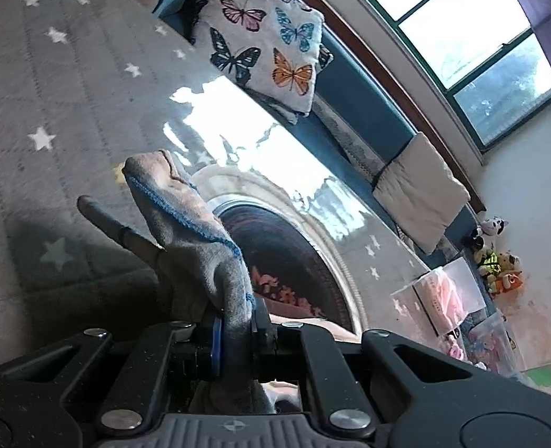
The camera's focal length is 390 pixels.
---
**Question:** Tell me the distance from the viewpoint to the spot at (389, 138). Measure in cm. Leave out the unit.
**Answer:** 205.3

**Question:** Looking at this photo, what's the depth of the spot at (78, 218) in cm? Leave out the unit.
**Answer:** 25.0

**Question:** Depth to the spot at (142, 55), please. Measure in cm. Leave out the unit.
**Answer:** 43.2

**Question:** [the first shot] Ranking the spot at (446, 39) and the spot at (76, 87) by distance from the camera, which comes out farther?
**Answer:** spot at (446, 39)

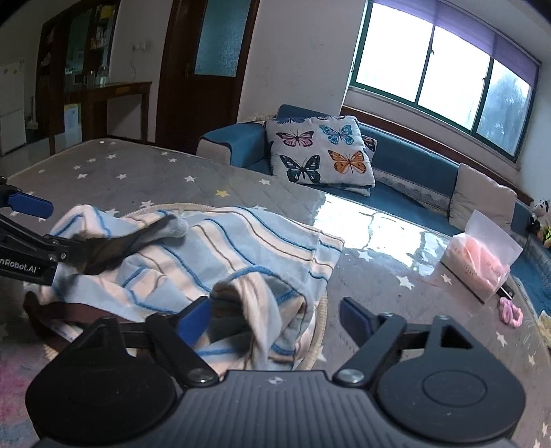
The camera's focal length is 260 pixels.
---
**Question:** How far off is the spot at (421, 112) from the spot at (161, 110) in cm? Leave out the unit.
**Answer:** 242.4

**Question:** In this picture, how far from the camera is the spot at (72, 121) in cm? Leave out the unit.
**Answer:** 286.8

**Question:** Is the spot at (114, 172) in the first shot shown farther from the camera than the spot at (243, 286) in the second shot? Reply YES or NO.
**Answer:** YES

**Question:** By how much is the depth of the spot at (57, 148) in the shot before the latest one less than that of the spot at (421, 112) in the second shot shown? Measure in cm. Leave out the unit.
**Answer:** 159.9

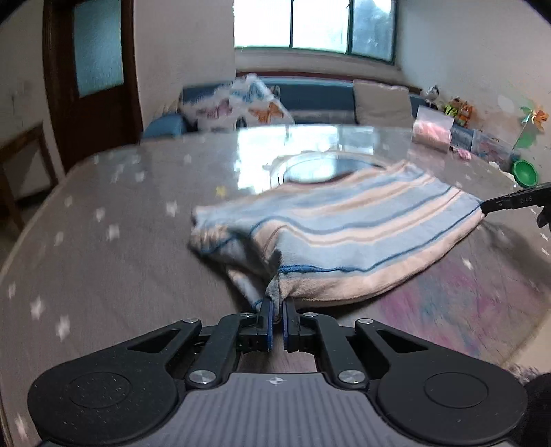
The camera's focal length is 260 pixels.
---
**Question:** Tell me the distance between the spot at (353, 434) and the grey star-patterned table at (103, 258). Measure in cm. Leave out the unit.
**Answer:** 29.9

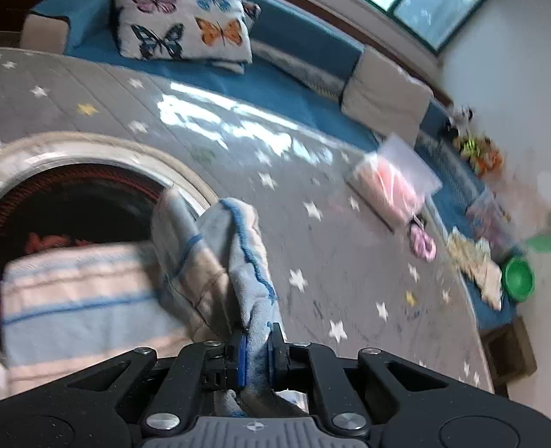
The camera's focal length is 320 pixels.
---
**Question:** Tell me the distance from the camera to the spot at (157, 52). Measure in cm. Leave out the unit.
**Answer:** 110.6

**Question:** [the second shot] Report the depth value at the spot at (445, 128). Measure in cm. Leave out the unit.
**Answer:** 183.4

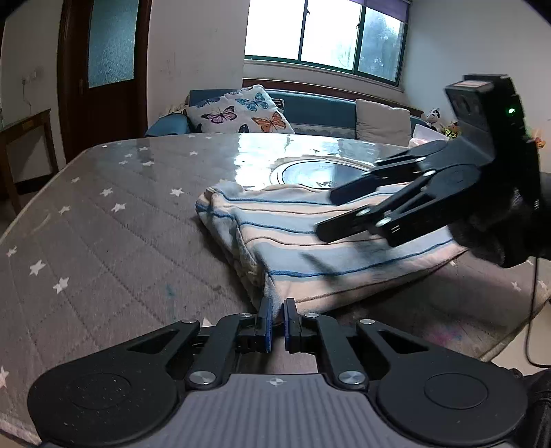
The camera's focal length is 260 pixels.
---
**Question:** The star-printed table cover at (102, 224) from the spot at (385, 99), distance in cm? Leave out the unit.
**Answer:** 317.3

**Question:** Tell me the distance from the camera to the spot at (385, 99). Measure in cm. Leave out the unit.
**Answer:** 250.2

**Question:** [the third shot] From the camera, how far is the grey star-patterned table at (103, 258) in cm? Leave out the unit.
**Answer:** 24.6

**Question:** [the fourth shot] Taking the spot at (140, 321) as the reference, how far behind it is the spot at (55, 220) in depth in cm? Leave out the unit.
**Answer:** 3.8

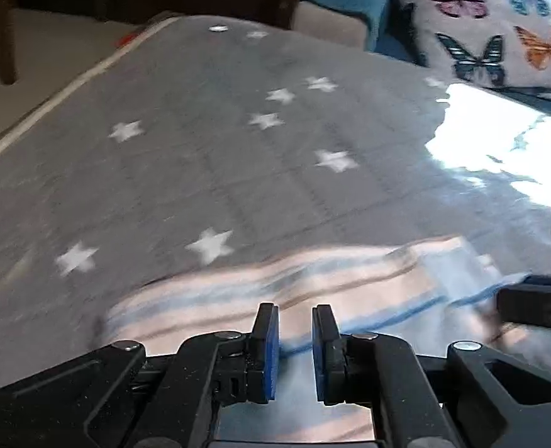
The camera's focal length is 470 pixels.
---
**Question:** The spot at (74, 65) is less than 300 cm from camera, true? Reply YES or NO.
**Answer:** YES

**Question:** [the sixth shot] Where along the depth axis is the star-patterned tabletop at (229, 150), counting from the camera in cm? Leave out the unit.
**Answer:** 32.9

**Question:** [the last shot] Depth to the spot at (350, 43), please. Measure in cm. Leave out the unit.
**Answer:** 106.2

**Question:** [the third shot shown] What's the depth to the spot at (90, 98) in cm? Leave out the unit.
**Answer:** 148.0

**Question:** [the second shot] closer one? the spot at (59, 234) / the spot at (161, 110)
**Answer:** spot at (59, 234)

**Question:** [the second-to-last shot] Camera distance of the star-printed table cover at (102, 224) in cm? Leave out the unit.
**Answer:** 26.7

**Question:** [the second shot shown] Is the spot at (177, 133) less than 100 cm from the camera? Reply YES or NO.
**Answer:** NO

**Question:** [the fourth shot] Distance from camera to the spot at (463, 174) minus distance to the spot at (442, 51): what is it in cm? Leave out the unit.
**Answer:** -52.0

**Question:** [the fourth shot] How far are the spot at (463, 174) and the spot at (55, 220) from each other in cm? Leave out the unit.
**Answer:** 219.1

